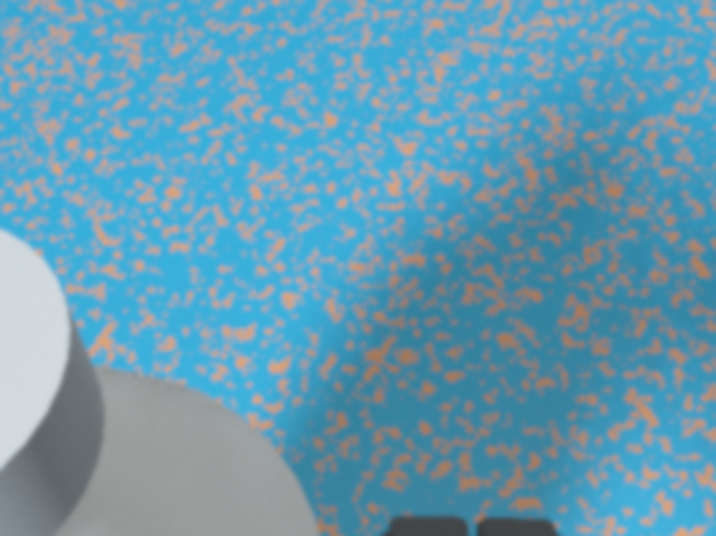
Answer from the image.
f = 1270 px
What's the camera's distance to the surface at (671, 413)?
Around 283 mm.
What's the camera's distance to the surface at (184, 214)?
Around 327 mm.
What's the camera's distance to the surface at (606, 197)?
Around 320 mm.
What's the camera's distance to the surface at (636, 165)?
Around 326 mm.
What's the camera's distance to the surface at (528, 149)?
Around 332 mm.
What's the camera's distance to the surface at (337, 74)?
Around 354 mm.
